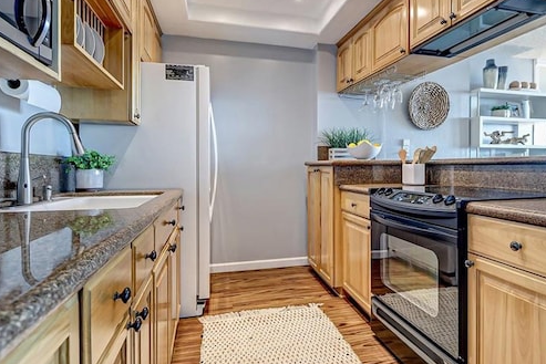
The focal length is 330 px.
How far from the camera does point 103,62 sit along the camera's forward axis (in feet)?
6.76

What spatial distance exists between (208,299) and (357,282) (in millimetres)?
1187

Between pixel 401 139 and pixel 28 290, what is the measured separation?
3.43 metres

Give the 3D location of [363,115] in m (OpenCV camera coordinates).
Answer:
(0.99, -0.72, 3.40)

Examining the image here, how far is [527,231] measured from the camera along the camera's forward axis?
0.99 meters

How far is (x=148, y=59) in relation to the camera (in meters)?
2.62

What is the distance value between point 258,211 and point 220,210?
1.27ft

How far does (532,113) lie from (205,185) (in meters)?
3.28

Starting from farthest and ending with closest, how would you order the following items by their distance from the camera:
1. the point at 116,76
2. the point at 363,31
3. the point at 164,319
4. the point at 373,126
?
the point at 373,126 > the point at 363,31 > the point at 116,76 > the point at 164,319

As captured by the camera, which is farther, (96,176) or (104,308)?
(96,176)

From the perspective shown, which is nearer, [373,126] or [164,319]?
[164,319]

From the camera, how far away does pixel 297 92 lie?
3495mm

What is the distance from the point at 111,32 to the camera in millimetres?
2073

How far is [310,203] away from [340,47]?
5.48 ft

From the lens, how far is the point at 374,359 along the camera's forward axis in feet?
5.99

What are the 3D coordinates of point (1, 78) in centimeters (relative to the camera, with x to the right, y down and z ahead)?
(-97, -38, 126)

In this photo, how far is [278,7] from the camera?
2941 millimetres

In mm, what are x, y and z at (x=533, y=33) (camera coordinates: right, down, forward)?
(2346, -1337, 2665)

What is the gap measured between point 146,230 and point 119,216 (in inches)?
5.4

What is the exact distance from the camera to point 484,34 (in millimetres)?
1924

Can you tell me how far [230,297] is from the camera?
279 centimetres

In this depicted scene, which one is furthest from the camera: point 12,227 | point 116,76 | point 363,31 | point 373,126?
point 373,126

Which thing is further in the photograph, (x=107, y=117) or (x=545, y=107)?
(x=545, y=107)
